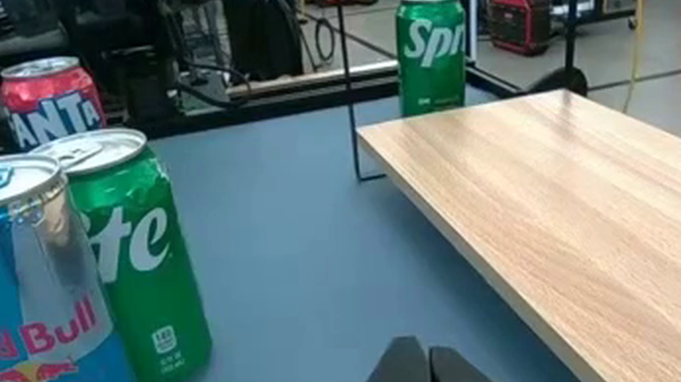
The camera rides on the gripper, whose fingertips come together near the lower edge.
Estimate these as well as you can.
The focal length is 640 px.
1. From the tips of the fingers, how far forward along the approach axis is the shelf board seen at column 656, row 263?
approximately 16.7 cm
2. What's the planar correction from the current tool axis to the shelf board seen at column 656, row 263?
right by 11.4 cm, down by 4.1 cm
